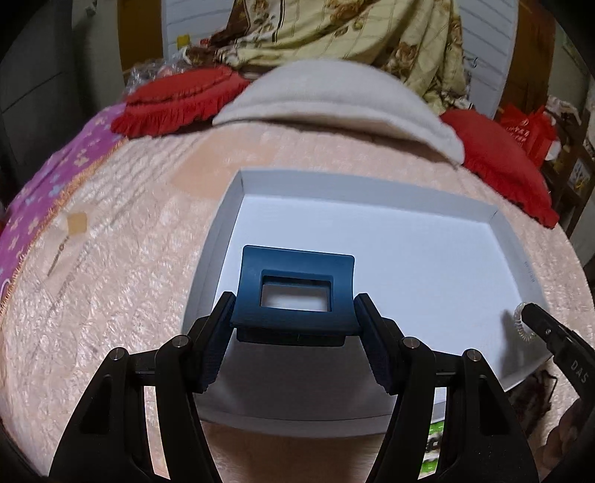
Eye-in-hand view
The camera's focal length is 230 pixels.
**Question:** What's nearer the camera in this picture, the shallow white box at (372, 185) or the surface at (373, 90)? If something is missing from the image, reply "N/A".
**Answer:** shallow white box at (372, 185)

**Question:** Camera-to-surface at (383, 68) range? I need it in inches. Just the number.
**Answer:** 21.7

**Question:** Depth reading at the surface at (194, 279)? I need it in inches. Just the number.
**Answer:** 4.6

